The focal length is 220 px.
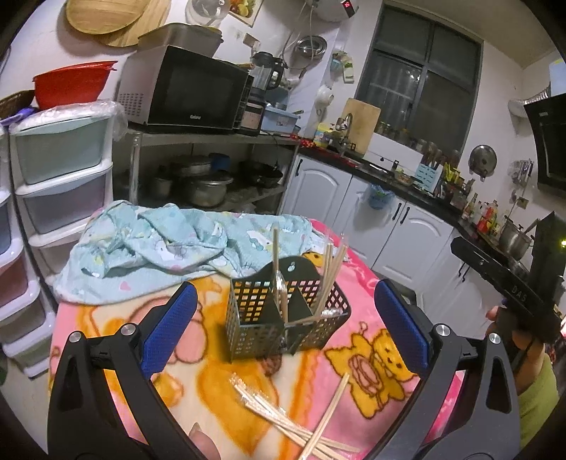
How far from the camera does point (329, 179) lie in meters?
1.484

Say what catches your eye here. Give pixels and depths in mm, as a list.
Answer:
- pink blanket (357, 385): 295 mm

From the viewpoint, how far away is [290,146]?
1.499 metres

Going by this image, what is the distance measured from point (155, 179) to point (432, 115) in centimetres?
224.4

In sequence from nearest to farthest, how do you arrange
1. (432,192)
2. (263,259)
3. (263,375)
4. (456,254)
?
(456,254)
(263,375)
(263,259)
(432,192)

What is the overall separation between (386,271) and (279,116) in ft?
4.355

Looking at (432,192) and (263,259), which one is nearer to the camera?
(263,259)

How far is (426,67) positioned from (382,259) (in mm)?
1920

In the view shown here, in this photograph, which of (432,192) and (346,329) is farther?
(432,192)

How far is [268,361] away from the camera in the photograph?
30.9 centimetres

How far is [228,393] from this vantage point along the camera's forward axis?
238 mm

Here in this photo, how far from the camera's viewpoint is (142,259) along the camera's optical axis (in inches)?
14.67

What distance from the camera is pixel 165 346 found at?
7.2cm

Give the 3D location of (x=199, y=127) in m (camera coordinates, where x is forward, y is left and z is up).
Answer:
(0.712, 0.308, 0.363)

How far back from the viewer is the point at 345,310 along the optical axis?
12.51 inches

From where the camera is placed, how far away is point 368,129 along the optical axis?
1714mm

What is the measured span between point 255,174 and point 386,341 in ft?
4.054

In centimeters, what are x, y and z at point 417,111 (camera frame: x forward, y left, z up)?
(156.1, -127.1, 108.0)
